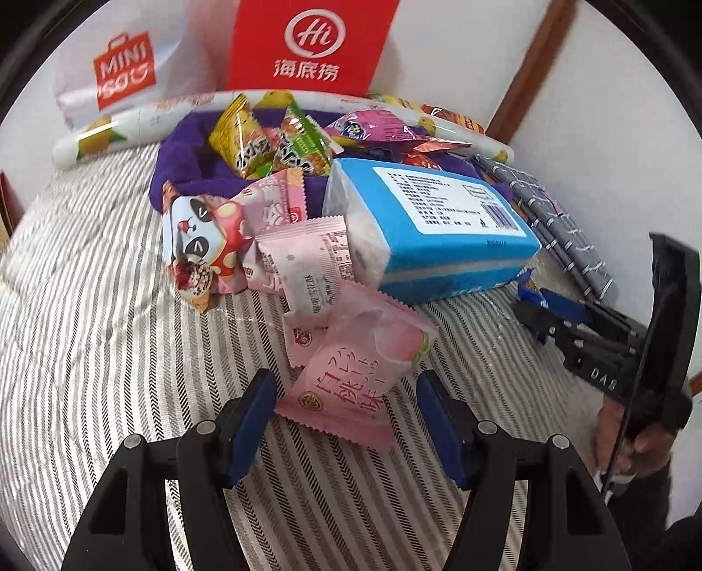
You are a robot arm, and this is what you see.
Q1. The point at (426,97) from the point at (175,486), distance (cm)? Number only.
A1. 72.7

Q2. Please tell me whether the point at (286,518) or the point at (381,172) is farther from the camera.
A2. point at (381,172)

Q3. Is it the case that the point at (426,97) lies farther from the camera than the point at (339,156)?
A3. Yes.

